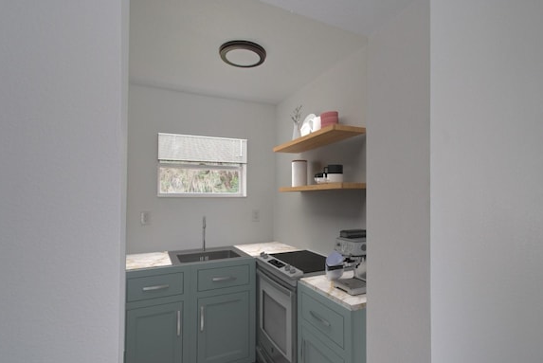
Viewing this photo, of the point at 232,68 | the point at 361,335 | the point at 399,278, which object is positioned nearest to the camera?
the point at 399,278

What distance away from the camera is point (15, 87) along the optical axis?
49 cm

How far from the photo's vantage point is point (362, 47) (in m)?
1.97

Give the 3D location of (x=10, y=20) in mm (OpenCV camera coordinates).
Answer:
(-429, -266, 485)

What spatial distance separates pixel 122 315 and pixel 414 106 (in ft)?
3.17

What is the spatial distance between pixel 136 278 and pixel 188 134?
1428 millimetres

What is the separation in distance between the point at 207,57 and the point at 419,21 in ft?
5.20

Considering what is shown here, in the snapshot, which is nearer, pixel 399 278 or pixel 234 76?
pixel 399 278

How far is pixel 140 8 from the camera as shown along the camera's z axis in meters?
1.55

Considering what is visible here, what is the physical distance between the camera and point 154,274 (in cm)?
211

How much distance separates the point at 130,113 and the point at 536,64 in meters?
2.86

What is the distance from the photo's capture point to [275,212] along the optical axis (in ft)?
10.4

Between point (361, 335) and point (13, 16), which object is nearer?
point (13, 16)

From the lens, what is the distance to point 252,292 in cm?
236

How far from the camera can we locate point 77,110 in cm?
52

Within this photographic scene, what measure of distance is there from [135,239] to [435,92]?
2.62 meters

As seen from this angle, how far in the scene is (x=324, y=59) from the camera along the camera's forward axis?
2.13 metres

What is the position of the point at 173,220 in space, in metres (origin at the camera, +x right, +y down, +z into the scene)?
(-0.95, 0.38, 2.78)

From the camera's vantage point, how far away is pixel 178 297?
2.16 m

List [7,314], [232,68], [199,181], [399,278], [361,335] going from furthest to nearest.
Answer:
[199,181], [232,68], [361,335], [399,278], [7,314]

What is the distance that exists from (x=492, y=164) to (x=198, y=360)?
233cm

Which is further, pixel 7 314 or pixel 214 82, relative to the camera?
pixel 214 82

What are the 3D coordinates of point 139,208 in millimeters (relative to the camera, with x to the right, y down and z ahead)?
(-1229, 259, 2665)
